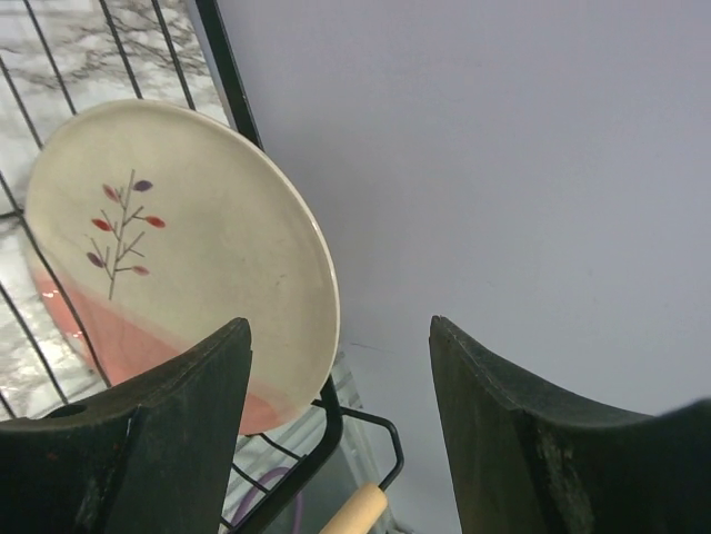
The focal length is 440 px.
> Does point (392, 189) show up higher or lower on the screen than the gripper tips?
Higher
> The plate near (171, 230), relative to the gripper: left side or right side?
Left!
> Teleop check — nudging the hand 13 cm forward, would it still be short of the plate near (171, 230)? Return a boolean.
false
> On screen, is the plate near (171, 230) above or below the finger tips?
Above
